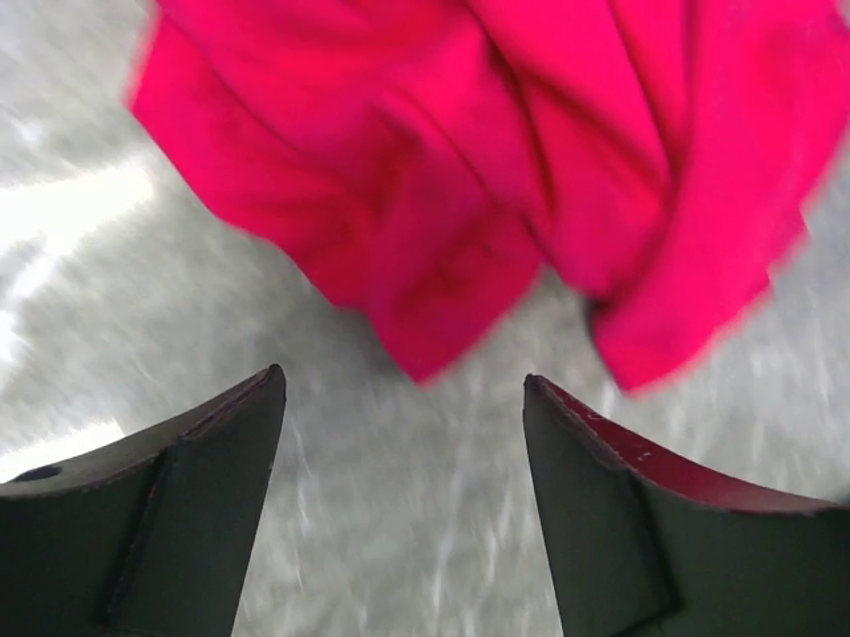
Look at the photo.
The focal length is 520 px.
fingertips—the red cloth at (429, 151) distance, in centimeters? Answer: 6.5 cm.
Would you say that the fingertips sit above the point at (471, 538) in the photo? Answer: Yes.
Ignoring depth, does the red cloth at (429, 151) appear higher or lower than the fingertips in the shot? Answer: Higher.
